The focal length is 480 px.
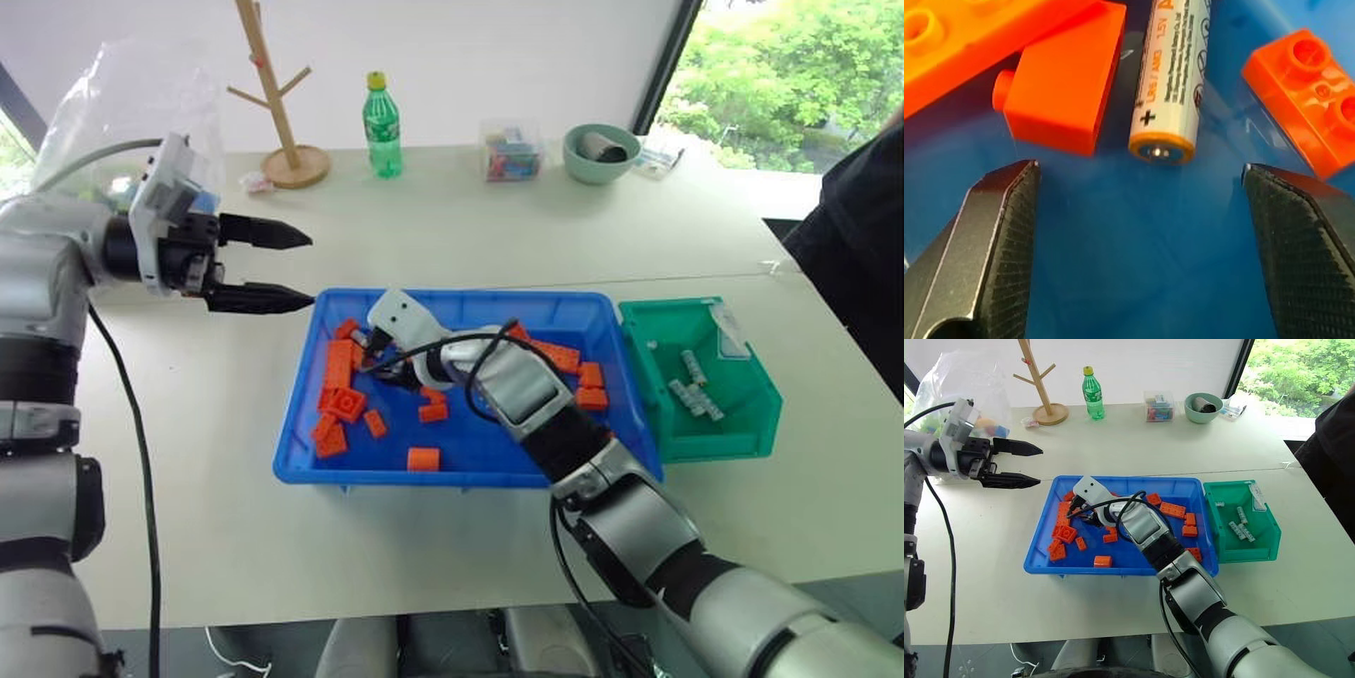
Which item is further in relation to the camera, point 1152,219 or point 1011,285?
point 1152,219

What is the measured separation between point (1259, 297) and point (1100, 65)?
58 millimetres

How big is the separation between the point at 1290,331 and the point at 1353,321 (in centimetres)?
1.8

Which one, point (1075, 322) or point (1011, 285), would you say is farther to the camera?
point (1075, 322)

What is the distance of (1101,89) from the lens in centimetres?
9.9

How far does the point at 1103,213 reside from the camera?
0.107 meters

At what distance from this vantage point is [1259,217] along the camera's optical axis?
0.097 m

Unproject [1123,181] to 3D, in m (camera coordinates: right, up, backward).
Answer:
(-0.002, -0.003, -0.110)

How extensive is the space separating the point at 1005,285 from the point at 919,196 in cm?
4.7

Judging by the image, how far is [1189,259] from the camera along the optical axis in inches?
4.16

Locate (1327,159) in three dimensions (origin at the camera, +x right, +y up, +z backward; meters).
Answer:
(0.042, 0.002, -0.108)

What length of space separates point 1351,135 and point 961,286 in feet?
0.277

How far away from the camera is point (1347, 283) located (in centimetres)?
6.8

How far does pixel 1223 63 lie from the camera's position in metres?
0.124

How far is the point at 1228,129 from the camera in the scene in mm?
119

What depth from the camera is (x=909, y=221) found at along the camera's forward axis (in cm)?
10.1

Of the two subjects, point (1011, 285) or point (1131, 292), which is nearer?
point (1011, 285)

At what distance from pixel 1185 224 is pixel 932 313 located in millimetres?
63

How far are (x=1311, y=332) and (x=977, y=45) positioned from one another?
7.8 cm

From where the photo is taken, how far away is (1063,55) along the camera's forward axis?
10.0 cm

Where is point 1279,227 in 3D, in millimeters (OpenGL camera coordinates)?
(26, -10, -88)
